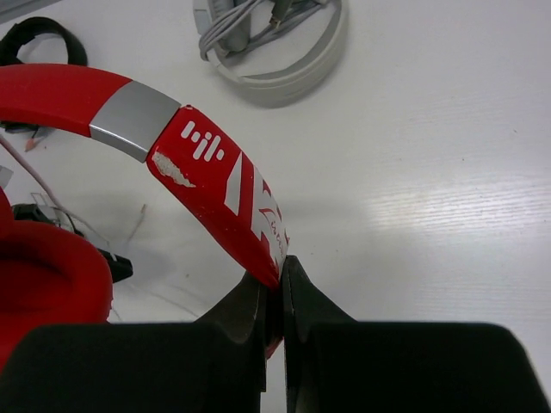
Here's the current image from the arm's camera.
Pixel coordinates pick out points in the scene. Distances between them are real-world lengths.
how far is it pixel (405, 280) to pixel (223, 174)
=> 13.3 in
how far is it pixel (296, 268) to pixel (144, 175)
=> 17.5 in
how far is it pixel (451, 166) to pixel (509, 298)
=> 5.9 in
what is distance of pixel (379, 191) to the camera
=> 15.4 in
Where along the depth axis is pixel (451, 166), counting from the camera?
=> 14.5 in
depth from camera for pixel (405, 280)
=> 14.8 in
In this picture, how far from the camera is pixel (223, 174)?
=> 3.6 in
